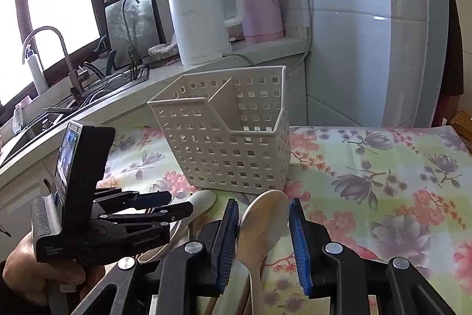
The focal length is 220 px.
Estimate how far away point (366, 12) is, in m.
0.384
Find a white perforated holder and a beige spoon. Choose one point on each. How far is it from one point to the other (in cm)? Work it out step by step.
White perforated holder: at (224, 126), depth ≈ 22.3 cm
Beige spoon: at (264, 220), depth ≈ 13.2 cm
Offset across the image ≈ 7.9 cm
Depth offset = 22.3 − 13.2 = 9.1 cm
Straight-line distance = √(offset across the image² + depth offset²) = √(7.9² + 9.1²) = 12.1 cm
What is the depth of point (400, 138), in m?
0.344
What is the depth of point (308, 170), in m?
0.319
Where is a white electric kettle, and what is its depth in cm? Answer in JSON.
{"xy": [196, 8], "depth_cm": 45.1}
